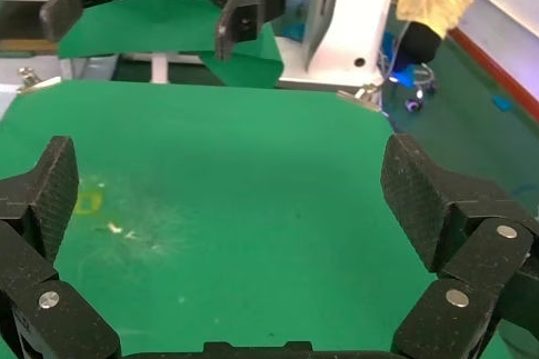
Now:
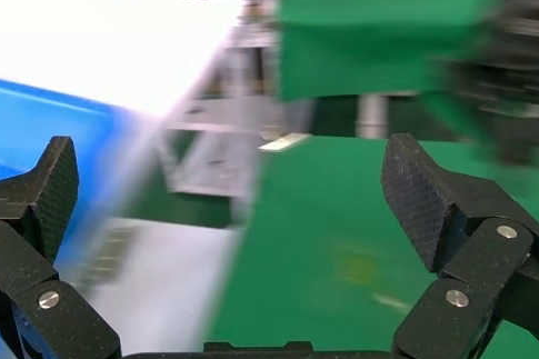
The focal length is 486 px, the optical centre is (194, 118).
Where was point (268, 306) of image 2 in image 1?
out of view
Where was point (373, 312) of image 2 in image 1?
[88, 240]
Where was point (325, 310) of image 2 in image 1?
hidden
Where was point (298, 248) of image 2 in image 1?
hidden
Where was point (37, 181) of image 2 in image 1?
on the gripper
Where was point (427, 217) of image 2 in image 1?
on the gripper
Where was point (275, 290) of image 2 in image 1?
out of view
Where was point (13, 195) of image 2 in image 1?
on the gripper
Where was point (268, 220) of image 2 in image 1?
out of view
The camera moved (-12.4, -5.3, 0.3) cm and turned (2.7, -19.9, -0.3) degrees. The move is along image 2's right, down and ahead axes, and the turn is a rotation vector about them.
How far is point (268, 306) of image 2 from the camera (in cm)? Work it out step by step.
In image 1: out of view, so can't triangulate
Depth by eye ~ 53.6 cm
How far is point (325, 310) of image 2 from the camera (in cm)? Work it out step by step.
In image 1: hidden, so can't triangulate
Depth by eye ~ 52.2 cm
